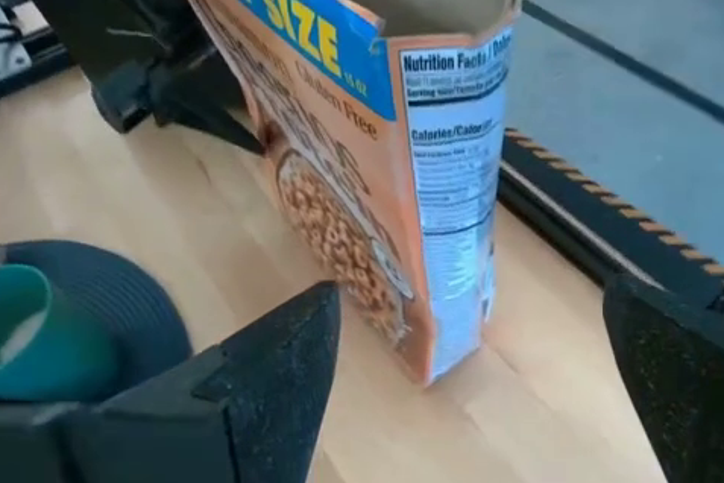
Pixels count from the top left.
[request] For a straight-on approach to the box seen at (436, 179), what lateral and vertical repositioning does the gripper need first?
[reply] Shift 0.2 inches to the left and 0.5 inches up.
[request] how far is the box seen at (436, 179) in front of gripper along the direction its pointing
[reply] About 2.4 inches along the axis.
